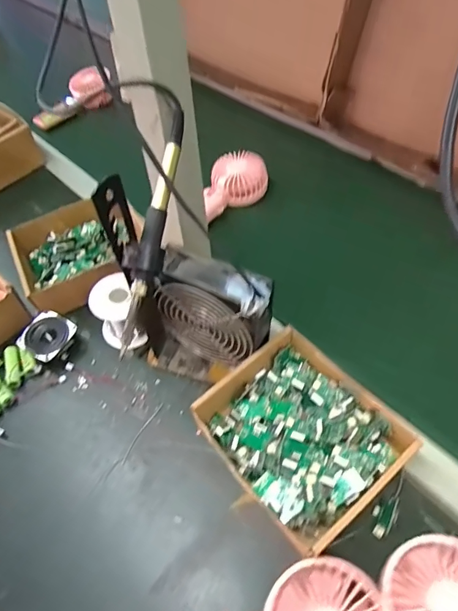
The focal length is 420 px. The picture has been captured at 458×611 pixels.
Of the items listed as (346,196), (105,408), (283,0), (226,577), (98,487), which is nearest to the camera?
(226,577)

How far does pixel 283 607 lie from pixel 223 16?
3.514ft

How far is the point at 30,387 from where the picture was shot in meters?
0.47

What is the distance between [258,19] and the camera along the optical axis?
3.202ft

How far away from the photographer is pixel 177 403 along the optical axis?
45.0 cm

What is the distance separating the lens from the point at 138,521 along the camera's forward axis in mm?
384

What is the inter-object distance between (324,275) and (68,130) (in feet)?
2.17

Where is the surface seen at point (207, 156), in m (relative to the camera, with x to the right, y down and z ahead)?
(-0.035, -0.243, 0.685)

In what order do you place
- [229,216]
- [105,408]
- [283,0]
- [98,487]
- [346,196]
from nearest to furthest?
[98,487] < [105,408] < [229,216] < [346,196] < [283,0]

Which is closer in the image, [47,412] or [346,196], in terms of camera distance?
[47,412]

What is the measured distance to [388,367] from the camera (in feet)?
2.48

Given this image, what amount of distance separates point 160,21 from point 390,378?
0.66 meters

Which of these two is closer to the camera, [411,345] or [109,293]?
[109,293]

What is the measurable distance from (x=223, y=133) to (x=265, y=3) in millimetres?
473

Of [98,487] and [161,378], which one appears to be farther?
[161,378]

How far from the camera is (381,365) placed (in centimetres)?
75.8

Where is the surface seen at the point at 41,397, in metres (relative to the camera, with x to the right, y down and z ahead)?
(-0.210, 0.103, 0.468)

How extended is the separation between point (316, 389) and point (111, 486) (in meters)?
0.22

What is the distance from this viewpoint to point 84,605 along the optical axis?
35.0 cm

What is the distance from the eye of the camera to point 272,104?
0.81m

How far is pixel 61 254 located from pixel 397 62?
610 millimetres

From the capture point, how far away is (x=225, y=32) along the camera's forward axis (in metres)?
0.95

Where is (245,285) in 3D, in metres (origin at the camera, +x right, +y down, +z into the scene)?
(0.015, -0.017, 0.370)
